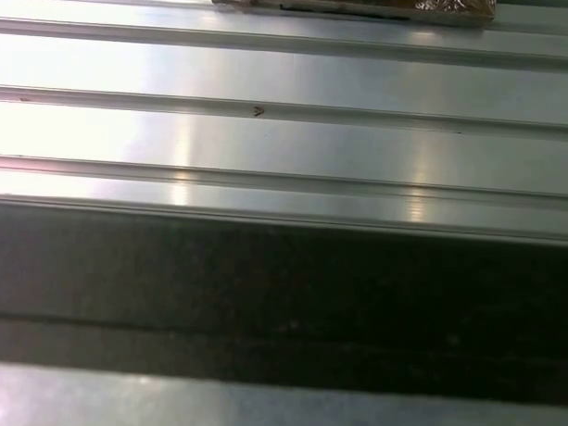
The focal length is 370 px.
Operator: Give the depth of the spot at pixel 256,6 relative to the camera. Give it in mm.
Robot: 211
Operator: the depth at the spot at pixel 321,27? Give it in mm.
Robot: 212
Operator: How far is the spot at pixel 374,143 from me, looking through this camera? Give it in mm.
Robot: 204
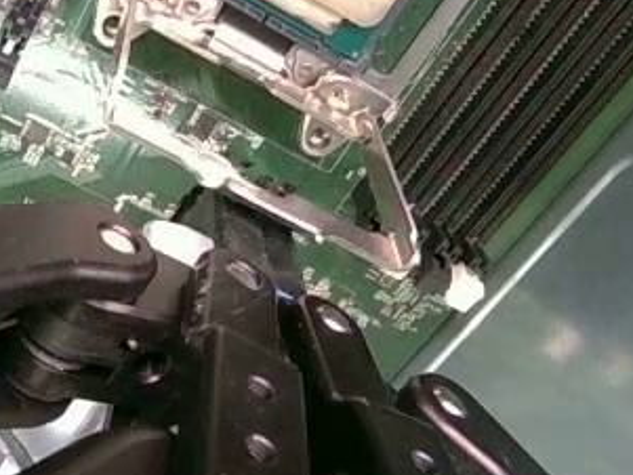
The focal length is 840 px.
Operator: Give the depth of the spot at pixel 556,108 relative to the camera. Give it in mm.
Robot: 212
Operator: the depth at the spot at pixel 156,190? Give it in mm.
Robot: 208
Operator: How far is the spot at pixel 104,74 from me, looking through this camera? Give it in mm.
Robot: 190
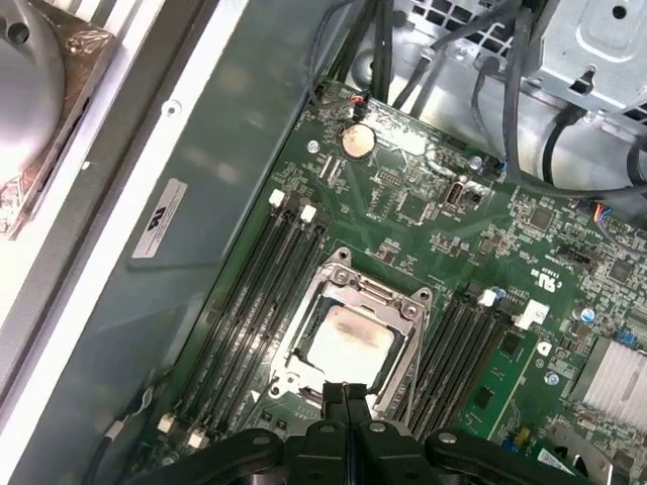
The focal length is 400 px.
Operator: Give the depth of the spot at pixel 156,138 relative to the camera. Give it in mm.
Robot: 101
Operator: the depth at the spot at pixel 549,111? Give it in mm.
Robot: 259
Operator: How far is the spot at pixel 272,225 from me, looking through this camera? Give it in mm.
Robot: 246
